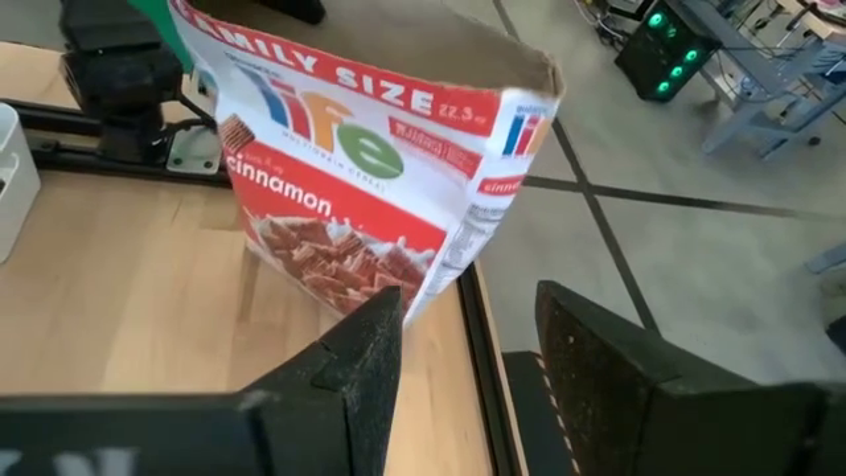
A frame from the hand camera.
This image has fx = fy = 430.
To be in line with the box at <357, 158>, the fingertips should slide 5.3 cm left.
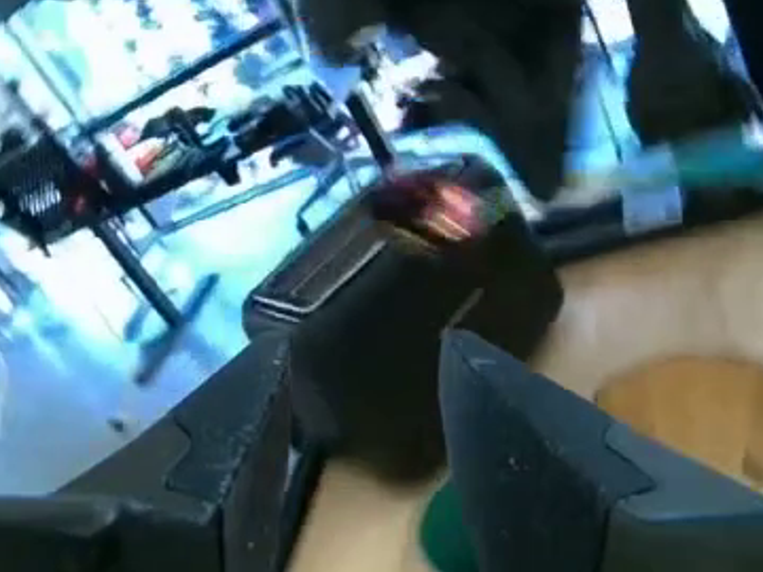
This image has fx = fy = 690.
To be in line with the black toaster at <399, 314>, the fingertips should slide 6.3 cm right.
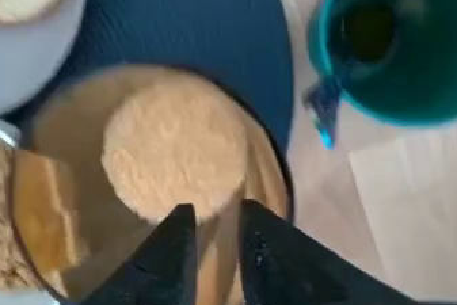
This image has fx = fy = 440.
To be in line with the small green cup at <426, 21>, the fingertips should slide 12.6 cm right.
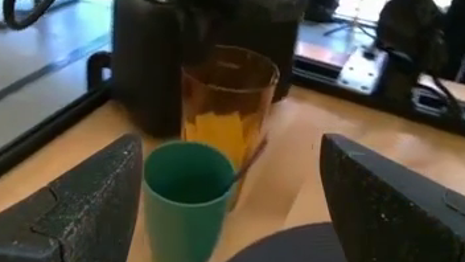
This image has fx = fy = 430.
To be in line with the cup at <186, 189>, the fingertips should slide 1.4 cm left.
